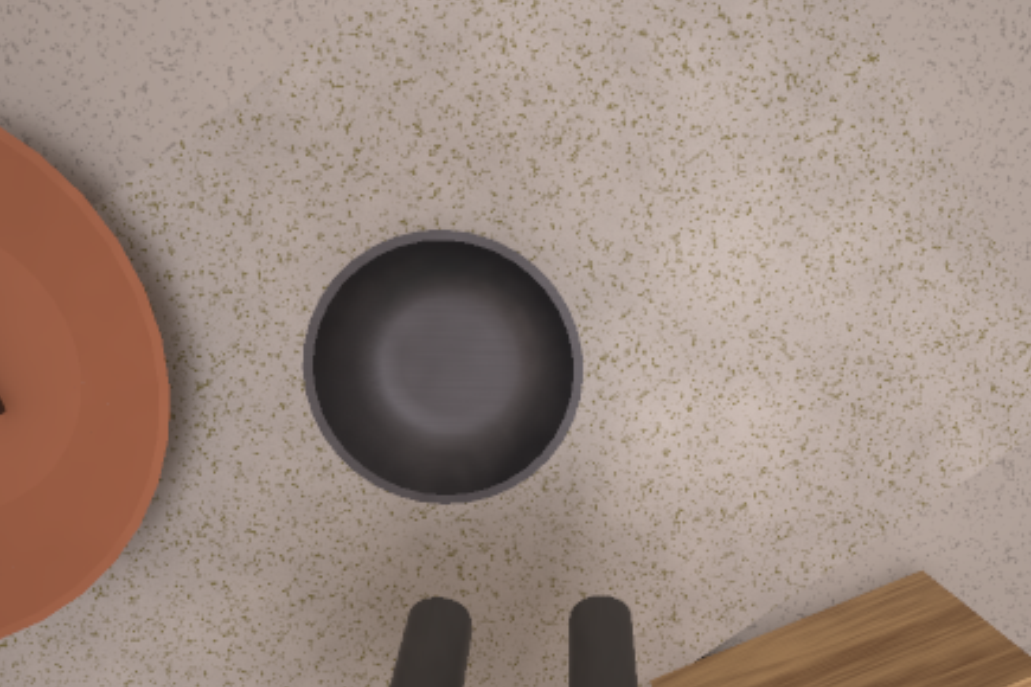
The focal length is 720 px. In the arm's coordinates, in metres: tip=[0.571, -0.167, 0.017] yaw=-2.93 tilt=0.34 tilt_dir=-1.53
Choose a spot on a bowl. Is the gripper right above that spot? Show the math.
Bowl: pixel (442, 366)
Where the gripper would land: (525, 487)
Error right in the picture ≈ -0.026 m
Error up in the picture ≈ 0.044 m
Picture right, in the arm's axes = (cos(yaw), sin(yaw)) = (cos(-2.93), sin(-2.93)) = (-0.978, -0.210)
Picture up, in the arm's axes = (-sin(yaw), cos(yaw)) = (0.210, -0.978)
Move = error right * picture right + error up * picture up = -0.026 * (-0.978, -0.210) + 0.044 * (0.210, -0.978) = (0.035, -0.038) m
New position = tip + move = (0.571, -0.167) + (0.035, -0.038) = (0.606, -0.205) m
Distance to move = sqrt(0.035^2 + (-0.038)^2) = 0.052 m
Lined up (within 0.02 m)? 0.052 >= 0.02, so no
